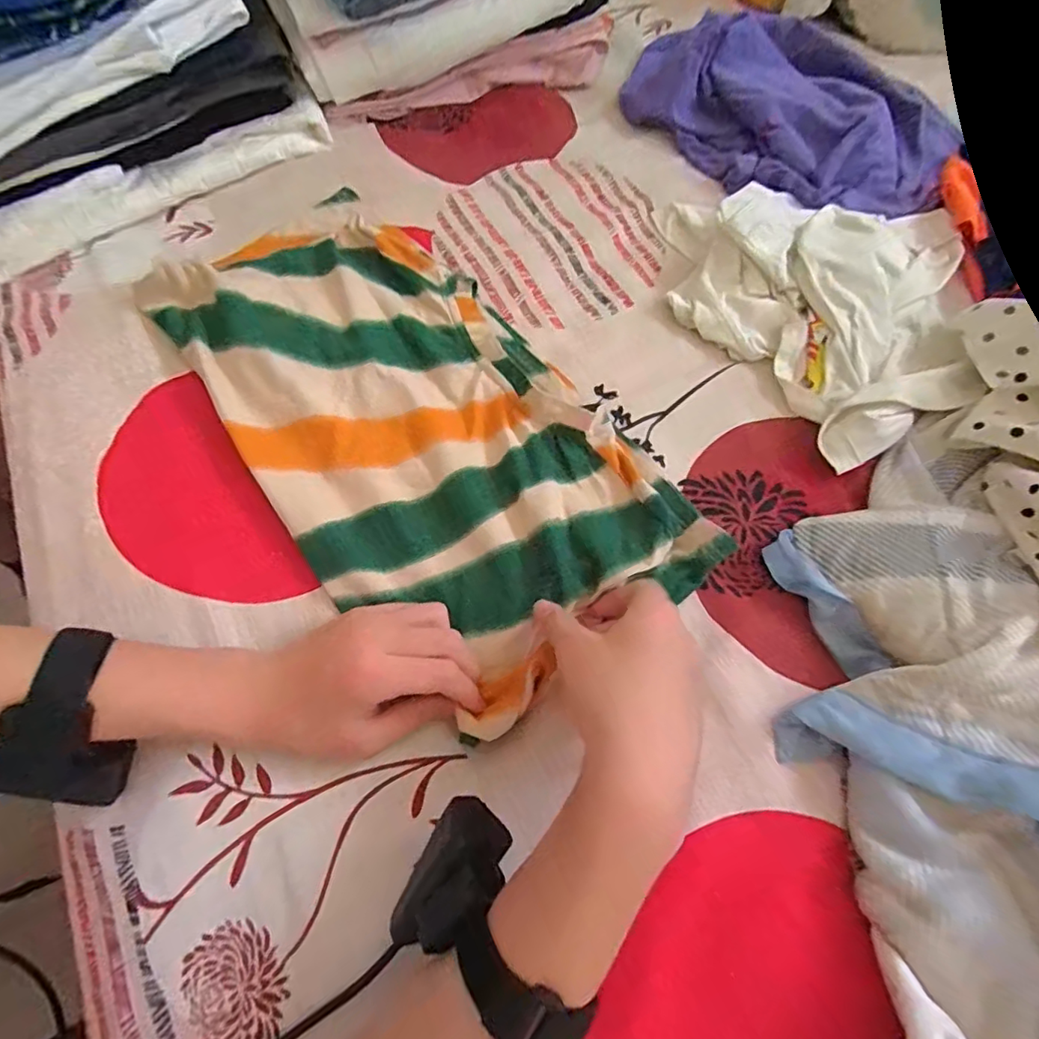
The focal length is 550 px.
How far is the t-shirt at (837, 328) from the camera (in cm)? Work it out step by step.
Opposite edges: (668, 301), (970, 301)
True span ≈ 27.3 cm
Span in pixels = 970 - 668 = 302 px
Depth = focal length * true span / span in pixels = 550 * 27.3 / 302 = 49.7 cm
